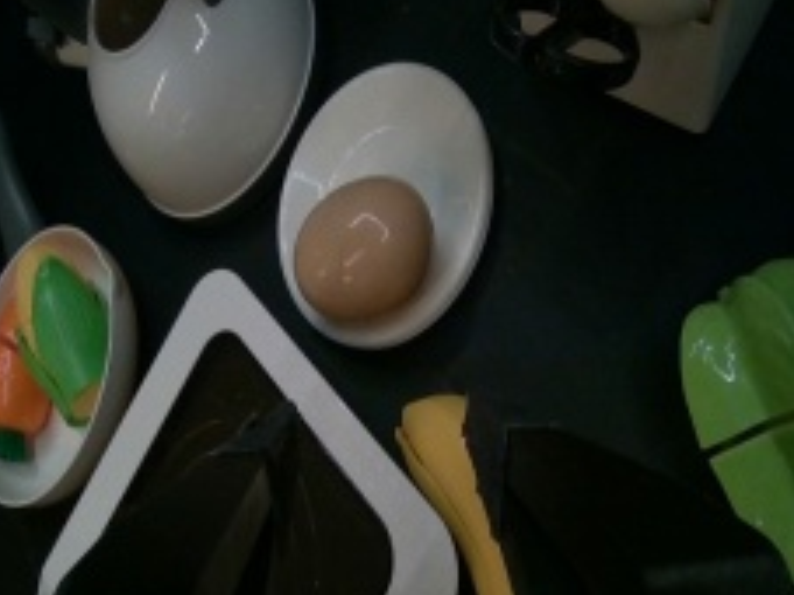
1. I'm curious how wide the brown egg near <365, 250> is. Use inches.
Around 2.1 in
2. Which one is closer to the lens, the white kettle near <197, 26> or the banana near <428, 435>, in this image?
The banana
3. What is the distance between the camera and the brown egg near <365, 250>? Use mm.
Around 209 mm
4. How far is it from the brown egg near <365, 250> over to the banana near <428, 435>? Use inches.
Around 2.3 in
